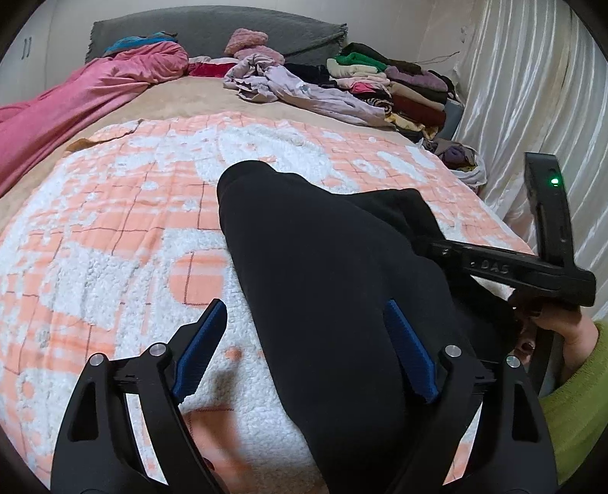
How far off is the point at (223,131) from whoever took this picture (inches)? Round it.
Close to 15 inches.
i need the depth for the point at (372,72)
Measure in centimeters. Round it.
Roughly 126 centimeters.
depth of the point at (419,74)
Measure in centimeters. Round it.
Estimated at 133 centimeters.
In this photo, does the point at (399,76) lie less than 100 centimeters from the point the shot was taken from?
no
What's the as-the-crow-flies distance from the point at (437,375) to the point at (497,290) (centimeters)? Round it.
Straight line: 27 centimeters.
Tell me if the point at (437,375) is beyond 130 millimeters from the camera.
no
